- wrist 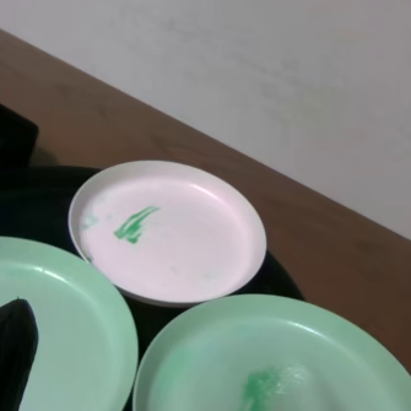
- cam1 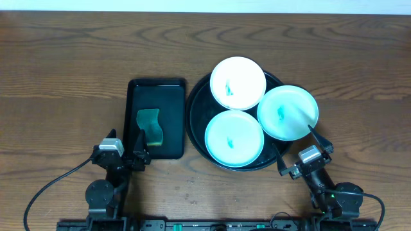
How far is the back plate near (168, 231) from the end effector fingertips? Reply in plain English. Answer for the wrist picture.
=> Close to 29.4 centimeters.
